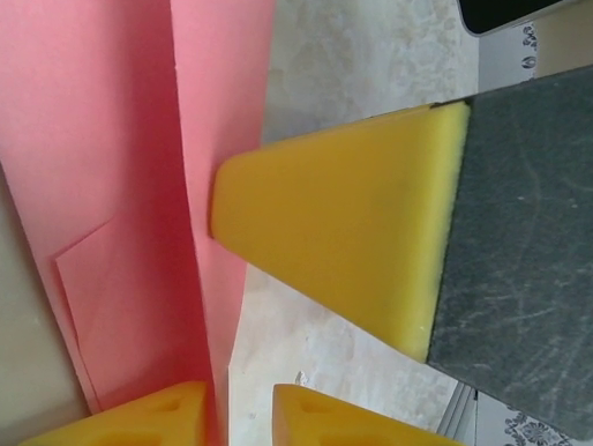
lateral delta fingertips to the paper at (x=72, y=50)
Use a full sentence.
The lateral offset of the paper at (x=72, y=50) from the gripper fingertips is 2.8 centimeters to the left.
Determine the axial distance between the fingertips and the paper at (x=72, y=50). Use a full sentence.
The forward distance from the fingertips along the tool axis to the paper at (x=72, y=50) is 1.0 centimeters.
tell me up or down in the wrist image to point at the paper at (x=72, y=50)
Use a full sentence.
Judging by the wrist camera, the tool tip reaches alignment with the paper at (x=72, y=50) by moving up.
